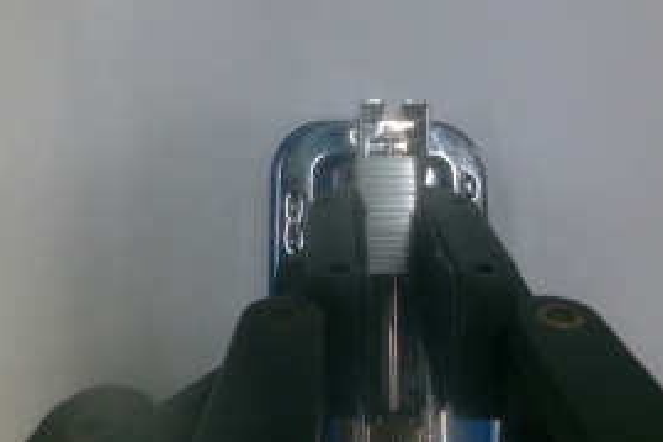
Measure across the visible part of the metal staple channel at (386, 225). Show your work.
Actual size ~ 2.2 cm
Edges: (386, 156), (386, 272)
Size in pixels = 272 - 156 = 116 px
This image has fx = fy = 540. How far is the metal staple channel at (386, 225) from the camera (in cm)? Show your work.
Depth = focal length * actual size / size in pixels = 540 * 2.2 / 116 = 10.2 cm
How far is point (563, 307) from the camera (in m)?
0.070
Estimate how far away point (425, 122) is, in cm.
10.2
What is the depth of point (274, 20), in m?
0.160
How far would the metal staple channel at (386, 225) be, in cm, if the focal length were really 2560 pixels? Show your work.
Depth = focal length * actual size / size in pixels = 2560 * 2.2 / 116 = 48.6 cm
